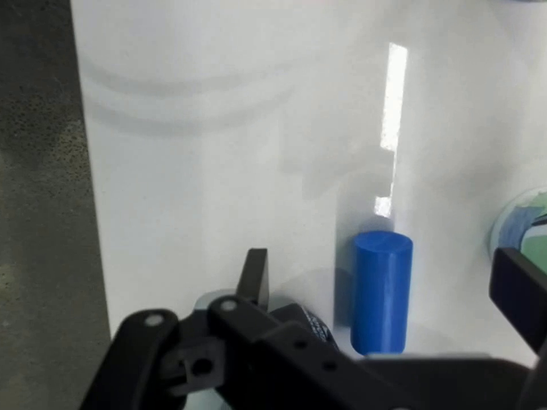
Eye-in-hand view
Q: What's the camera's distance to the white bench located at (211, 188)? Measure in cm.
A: about 22 cm
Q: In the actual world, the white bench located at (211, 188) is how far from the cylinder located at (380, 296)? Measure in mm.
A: about 106 mm
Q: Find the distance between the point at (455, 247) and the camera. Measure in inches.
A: about 10 in
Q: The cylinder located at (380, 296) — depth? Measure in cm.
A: about 22 cm
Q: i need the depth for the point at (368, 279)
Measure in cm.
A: about 22 cm
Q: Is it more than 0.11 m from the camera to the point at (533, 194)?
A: yes
